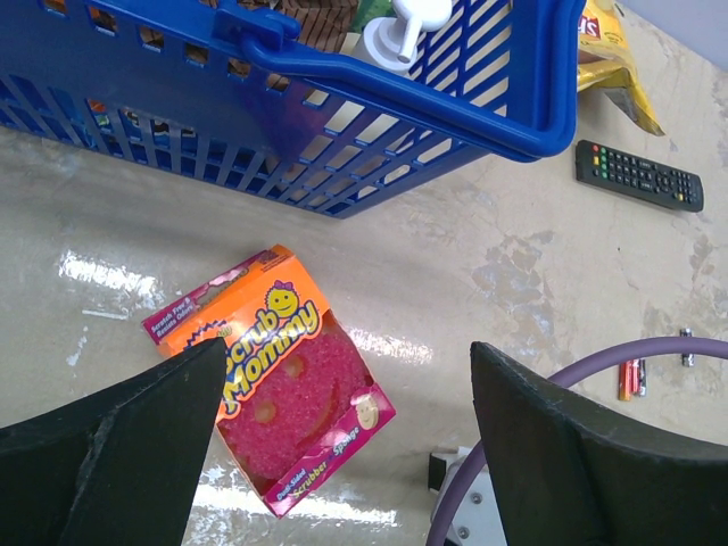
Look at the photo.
Prompt: What lateral correction lines the TCP up with the blue basket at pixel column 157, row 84? Answer in millimetres.
Response: From here, 87 mm to the left.

Prompt: Gripper fingertips — closer to the pink sponge box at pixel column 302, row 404 or the yellow bag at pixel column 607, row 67?
Response: Closer one's the pink sponge box.

Prompt: Please estimate how far the blue basket lies ahead of the gripper tips along its pointing axis. Answer in millimetres.
Response: 116 mm ahead.

